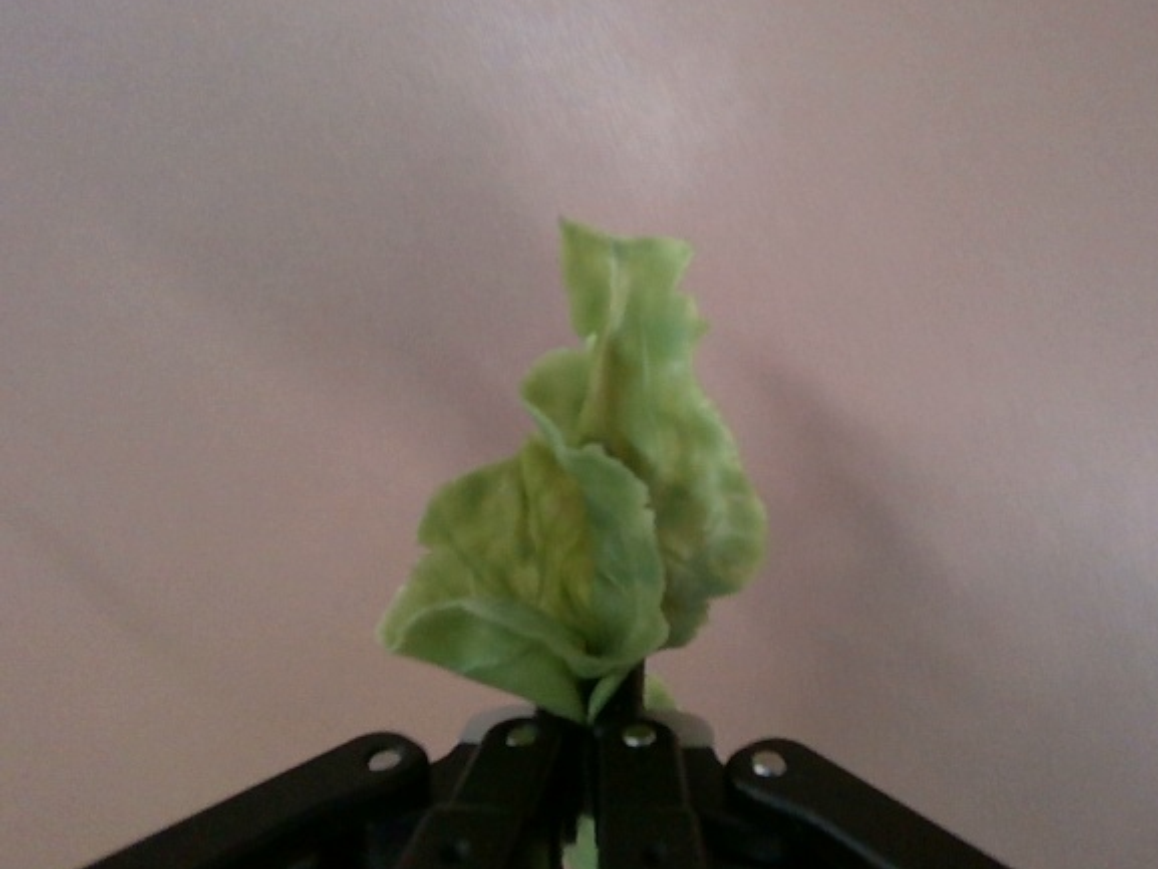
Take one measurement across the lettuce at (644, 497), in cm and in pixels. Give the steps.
Actual size: about 5.9 cm
Opposite edges: (525, 440), (761, 553)
Size in the image = sqrt((761 - 525)^2 + (553 - 440)^2) = 262 px
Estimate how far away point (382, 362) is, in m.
0.29
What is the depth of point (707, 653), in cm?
28.2
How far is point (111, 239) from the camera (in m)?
0.30
